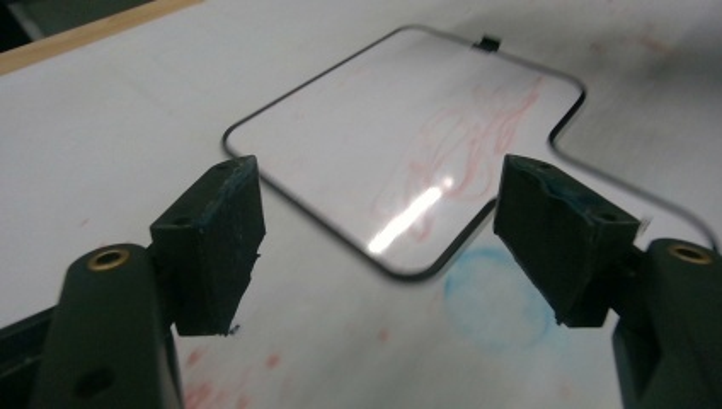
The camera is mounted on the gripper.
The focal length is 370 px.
Query: In terms of distance to the camera, which is greater: the spot at [309, 241] or the spot at [191, 16]?
Result: Probably the spot at [191, 16].
Query: Depth reading at the spot at [443, 33], in cm?
Result: Its depth is about 32.1 cm.
Query: So how far away from us is the spot at [22, 264] in this picture, in cm?
Result: Depth: 17.9 cm.
Query: For this image, determine the depth of the spot at [520, 336]. Answer in cm.
Result: Estimated at 15.1 cm.
